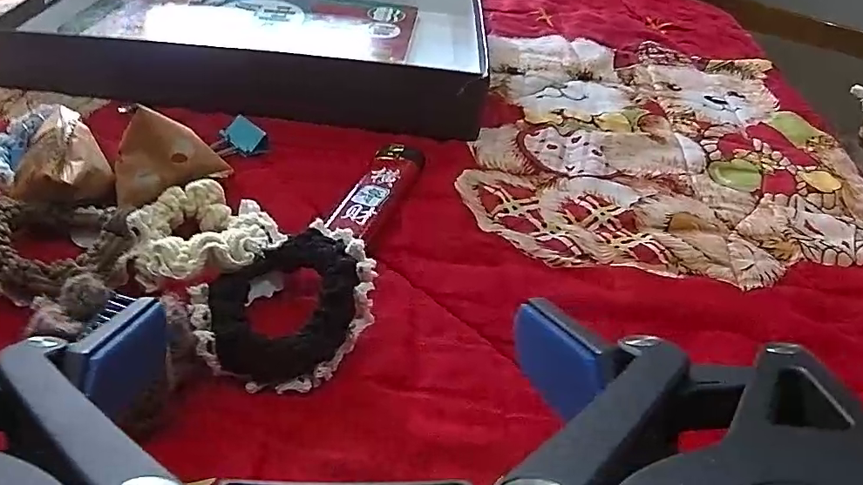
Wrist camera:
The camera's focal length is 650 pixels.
Operator: Suppose the black scrunchie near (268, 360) gets flicked horizontally so it crosses the whole picture before leaving. Does it go right or left?
Robot: right
Operator: If the robot turns its camera a little to the left, does the black scrunchie move toward the middle of the view?
Robot: yes
